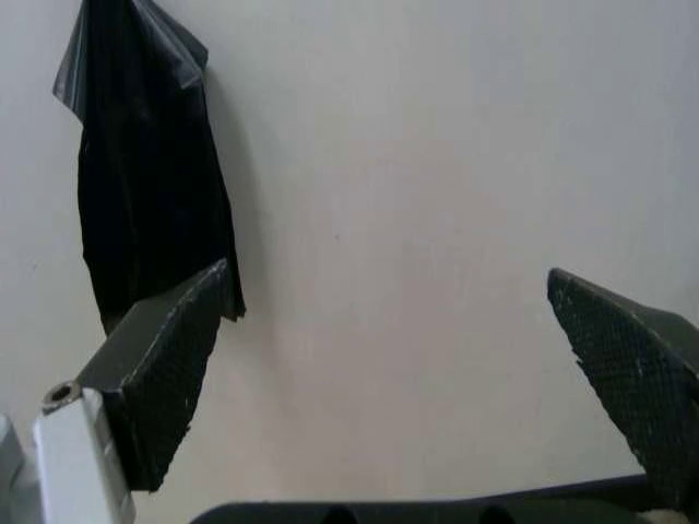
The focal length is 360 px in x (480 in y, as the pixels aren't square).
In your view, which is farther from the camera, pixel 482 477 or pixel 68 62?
pixel 482 477

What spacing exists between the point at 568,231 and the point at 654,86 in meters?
0.160

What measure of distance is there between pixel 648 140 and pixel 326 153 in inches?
16.43

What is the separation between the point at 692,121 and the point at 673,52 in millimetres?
71

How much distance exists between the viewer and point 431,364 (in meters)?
0.550

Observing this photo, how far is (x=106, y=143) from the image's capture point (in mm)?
435

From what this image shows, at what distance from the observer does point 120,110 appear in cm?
43.0

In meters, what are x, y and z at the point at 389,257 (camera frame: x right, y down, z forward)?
(0.064, -0.005, 0.517)

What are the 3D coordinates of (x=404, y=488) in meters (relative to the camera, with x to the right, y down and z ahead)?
(0.102, 0.294, 0.606)

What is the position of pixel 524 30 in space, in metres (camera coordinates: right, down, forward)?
(0.221, -0.214, 0.432)

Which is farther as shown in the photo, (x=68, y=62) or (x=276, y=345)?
(x=276, y=345)

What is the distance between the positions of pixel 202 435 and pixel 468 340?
1.527 feet

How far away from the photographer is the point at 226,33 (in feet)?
1.509

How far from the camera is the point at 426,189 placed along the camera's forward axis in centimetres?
48.9

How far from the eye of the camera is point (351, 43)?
17.79 inches

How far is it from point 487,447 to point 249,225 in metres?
0.463

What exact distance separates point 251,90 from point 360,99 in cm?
14.8

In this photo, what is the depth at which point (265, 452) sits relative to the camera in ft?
2.012

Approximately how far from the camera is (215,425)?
610 millimetres

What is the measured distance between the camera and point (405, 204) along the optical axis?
497 mm
